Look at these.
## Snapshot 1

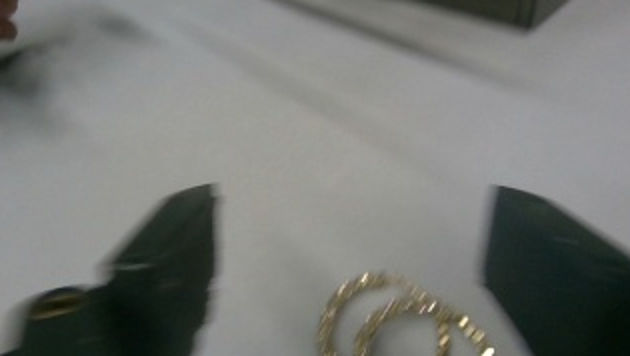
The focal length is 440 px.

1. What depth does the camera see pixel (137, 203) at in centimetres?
21.3
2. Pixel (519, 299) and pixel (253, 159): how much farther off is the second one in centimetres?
13.6
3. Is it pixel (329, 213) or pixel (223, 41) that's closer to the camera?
pixel (329, 213)
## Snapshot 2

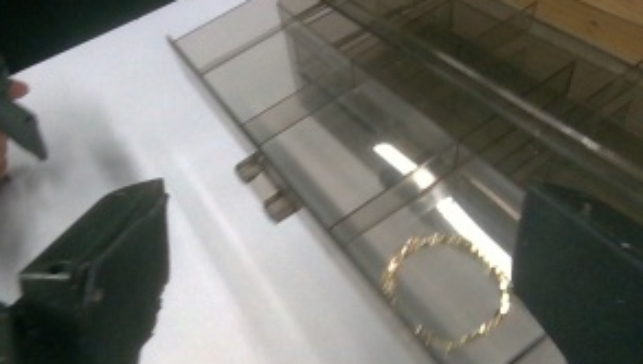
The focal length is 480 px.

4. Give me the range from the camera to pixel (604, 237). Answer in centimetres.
7.8
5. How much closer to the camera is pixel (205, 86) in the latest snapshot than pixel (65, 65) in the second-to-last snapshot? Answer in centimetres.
10.7
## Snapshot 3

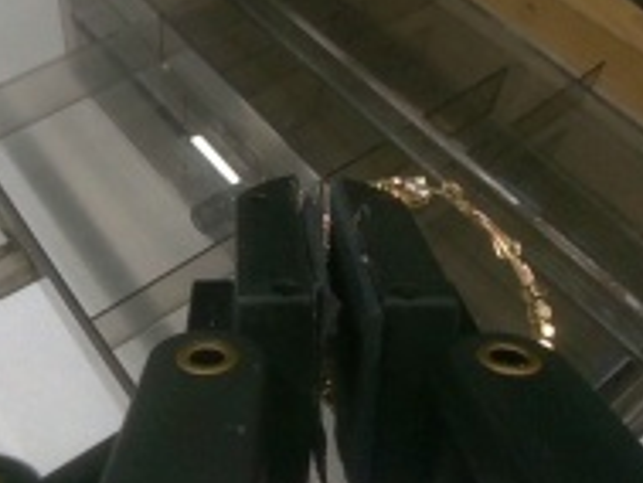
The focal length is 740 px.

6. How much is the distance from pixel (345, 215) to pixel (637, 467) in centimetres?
4.7
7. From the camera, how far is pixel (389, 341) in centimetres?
7.7
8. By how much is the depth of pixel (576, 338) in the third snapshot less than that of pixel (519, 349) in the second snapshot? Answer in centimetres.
7.3
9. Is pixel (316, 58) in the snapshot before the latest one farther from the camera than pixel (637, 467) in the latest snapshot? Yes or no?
Yes.
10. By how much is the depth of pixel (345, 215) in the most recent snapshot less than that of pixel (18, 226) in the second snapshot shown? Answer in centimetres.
21.5
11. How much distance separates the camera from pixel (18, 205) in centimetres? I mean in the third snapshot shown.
26.3
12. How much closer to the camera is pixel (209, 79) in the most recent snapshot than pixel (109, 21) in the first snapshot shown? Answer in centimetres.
17.2
